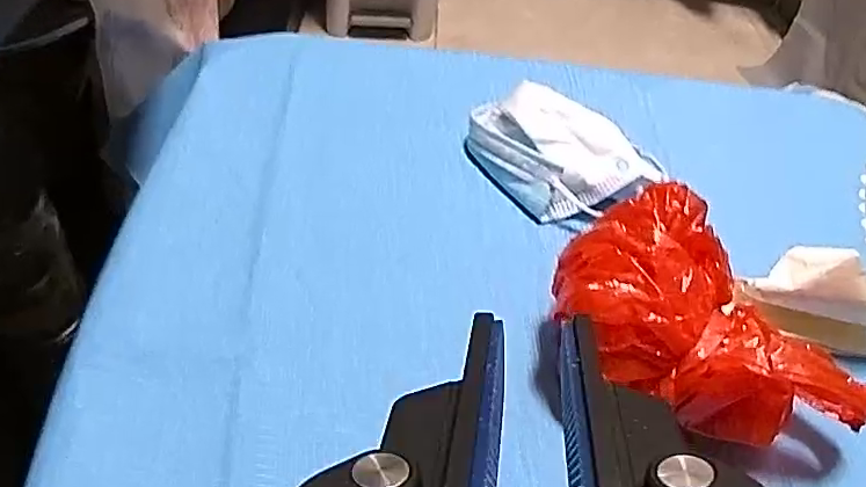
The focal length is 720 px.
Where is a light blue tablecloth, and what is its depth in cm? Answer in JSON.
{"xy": [327, 237], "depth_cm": 31.3}
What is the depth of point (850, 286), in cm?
29.1
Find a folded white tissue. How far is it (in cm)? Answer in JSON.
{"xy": [826, 289], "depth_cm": 29.4}
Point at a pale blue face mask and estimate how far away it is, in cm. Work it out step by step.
Pixel: (553, 150)
Edges: (513, 203), (599, 113)
Size in pixels = √((599 - 513)² + (203 - 113)²) = 124 px
Physical size ≈ 6.3 cm
Depth = focal length × physical size / size in pixels = 720 × 6.3 / 124 = 36.6 cm
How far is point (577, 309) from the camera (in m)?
0.250
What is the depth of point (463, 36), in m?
1.067
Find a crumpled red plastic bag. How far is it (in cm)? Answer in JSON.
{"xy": [692, 312], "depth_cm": 25.3}
